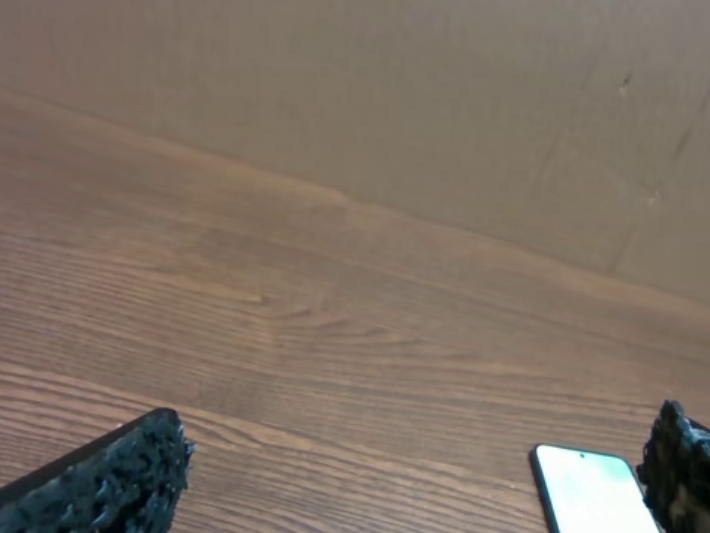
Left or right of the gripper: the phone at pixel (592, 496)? Should be right.
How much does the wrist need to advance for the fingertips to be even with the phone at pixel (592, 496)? 0.145 metres ahead.
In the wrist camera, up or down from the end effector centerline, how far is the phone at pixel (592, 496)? About 0.200 metres down.
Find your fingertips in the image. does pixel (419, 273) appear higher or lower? Pixel (419, 273) is higher in the image.
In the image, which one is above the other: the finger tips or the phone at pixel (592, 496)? The finger tips appear above the phone at pixel (592, 496) in the image.
